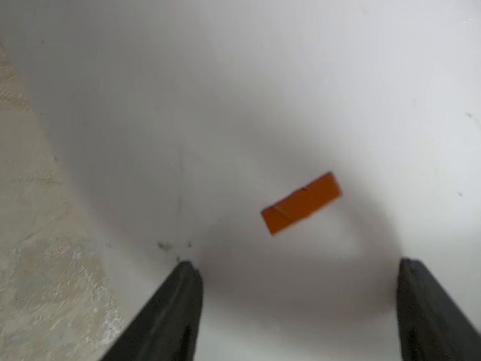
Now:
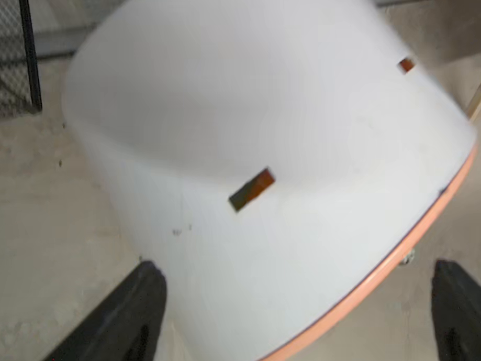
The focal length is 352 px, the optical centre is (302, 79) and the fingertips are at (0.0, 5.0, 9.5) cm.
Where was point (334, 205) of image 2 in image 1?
[428, 243]
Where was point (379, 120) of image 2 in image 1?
out of view
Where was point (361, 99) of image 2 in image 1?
[461, 81]
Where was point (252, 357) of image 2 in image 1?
out of view
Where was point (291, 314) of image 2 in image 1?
out of view
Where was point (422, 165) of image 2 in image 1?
out of view
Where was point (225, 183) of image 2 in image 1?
[260, 186]
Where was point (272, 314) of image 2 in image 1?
out of view
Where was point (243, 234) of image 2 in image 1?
[280, 268]
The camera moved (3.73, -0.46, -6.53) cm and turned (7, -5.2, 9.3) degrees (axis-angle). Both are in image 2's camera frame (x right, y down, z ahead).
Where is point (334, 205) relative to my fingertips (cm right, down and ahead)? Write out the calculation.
In image 1: (428, 243)
Lens distortion: small
Corrected for the turn = (428, 243) rotated by (-7, 5.2, -9.3) degrees = (507, 279)
Shift in x = 507 - 334 = 173 px
Pixels from centre = 507 - 302 = 205 px
Depth = (focal length · move right - pixels from centre · move ahead) / shift = (352 · 3.73 - 205 · (-6.53)) / 173 = (1312.96 - (-1338.65)) / 173 = 2651.61 / 173 = 15.3 cm
Right of the camera ≈ 1.4 cm
Down from the camera ≈ 5.2 cm
Offset = (right, down, depth) - fingertips = (1.4, 5.2, 15.3) - (0.0, 5.0, 9.5) = (1.4, 0.2, 5.8) cm
Between the fingers? no
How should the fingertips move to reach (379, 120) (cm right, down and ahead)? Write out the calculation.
In image 1: out of view, so can't triangulate
Estimated depth ≈ 17.5 cm
Right of the camera ≈ 3.9 cm
Down from the camera ≈ 1.9 cm
Offset = (right, down, depth) - fingertips = (3.9, 1.9, 17.5) - (0.0, 5.0, 9.5) = (3.9, -3.1, 8.0) cm
Between the fingers? no
